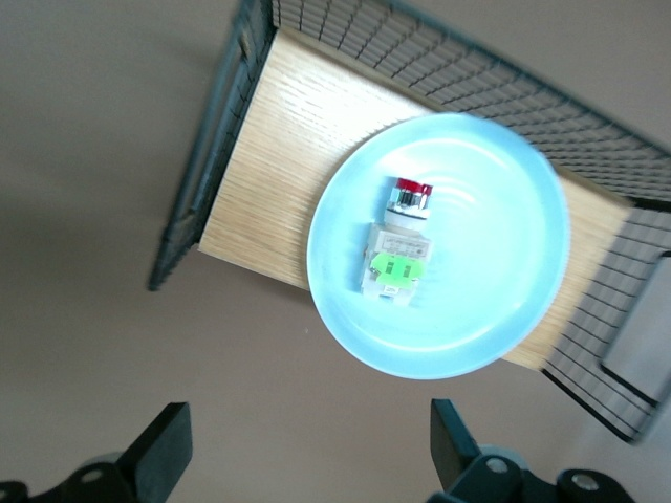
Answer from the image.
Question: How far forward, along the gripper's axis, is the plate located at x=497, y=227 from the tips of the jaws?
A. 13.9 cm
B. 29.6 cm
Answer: A.

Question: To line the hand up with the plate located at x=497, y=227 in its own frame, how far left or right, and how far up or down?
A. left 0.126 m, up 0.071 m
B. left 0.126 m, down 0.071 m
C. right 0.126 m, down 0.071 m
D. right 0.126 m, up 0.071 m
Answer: D.

